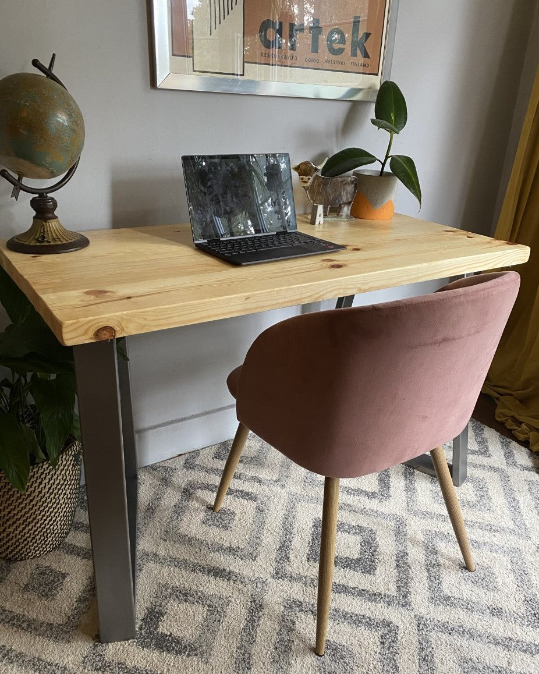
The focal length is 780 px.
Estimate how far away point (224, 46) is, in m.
1.91
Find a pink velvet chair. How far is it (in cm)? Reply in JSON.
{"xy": [370, 393], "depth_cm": 147.6}
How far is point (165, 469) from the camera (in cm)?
222.9
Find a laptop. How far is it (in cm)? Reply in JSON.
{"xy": [246, 208], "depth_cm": 189.0}
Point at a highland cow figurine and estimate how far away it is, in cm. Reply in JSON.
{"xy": [326, 191], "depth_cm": 202.9}
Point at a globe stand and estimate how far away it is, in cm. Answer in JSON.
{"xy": [46, 231], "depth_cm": 170.8}
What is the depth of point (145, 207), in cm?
197.3
